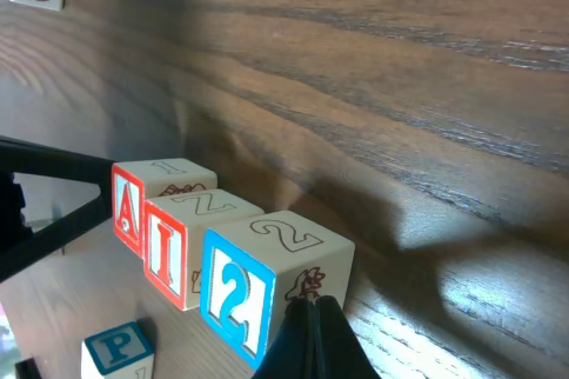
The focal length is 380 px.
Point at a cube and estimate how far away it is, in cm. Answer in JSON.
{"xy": [149, 178], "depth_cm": 13.4}
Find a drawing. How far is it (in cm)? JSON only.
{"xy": [293, 243], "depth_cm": 10.1}
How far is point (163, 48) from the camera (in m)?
0.168
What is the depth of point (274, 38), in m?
0.119
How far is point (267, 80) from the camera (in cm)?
12.4
